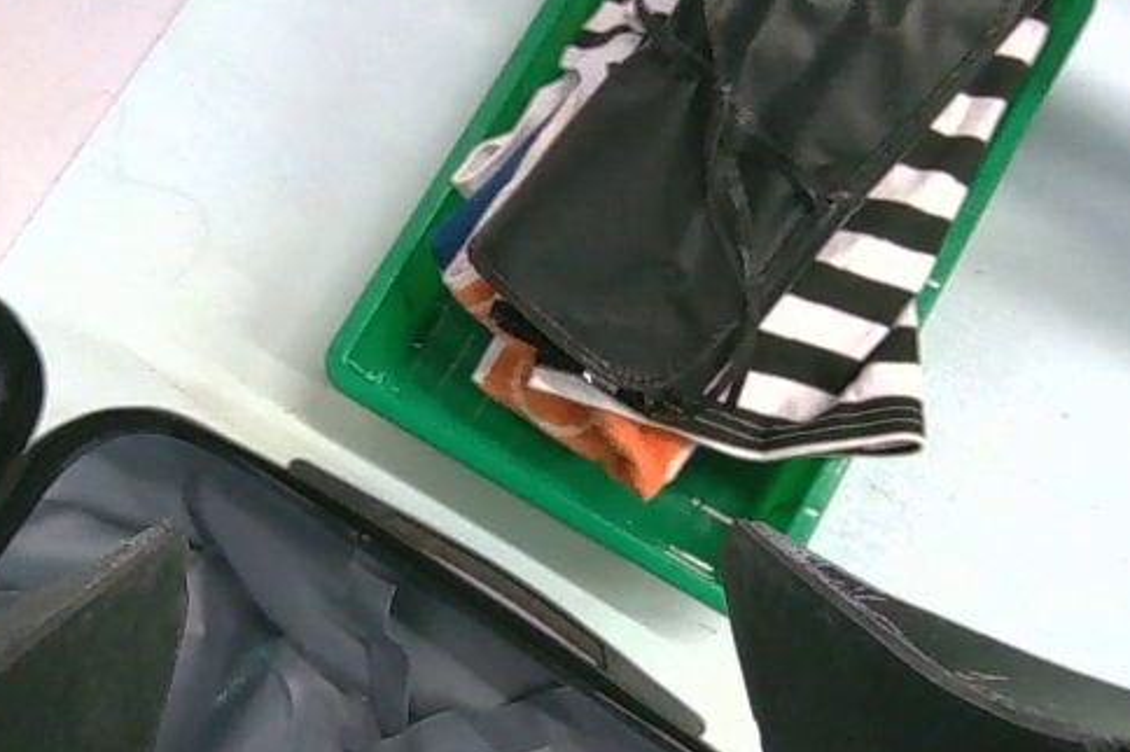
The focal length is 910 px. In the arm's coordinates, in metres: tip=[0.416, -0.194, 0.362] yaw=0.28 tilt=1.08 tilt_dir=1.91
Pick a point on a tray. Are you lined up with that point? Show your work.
Tray: at (475, 402)
Spot straight below the gripper: (523, 578)
Error right in the image: about -0.028 m
Error up in the image: about 0.097 m
Image right, in the arm's axes = (cos(yaw), sin(yaw)) = (cos(0.28), sin(0.28)) = (0.961, 0.276)
Image up, in the arm's axes = (-sin(yaw), cos(yaw)) = (-0.276, 0.961)
Move = error right * image right + error up * image up = -0.028 * (0.961, 0.276) + 0.097 * (-0.276, 0.961) = (-0.054, 0.085) m
Goal = tip + move = (0.416, -0.194) + (-0.054, 0.085) = (0.362, -0.109) m
Length of the move = sqrt((-0.054)^2 + 0.085^2) = 0.101 m
Lined up (within 0.02 m)? 0.101 >= 0.02, so no
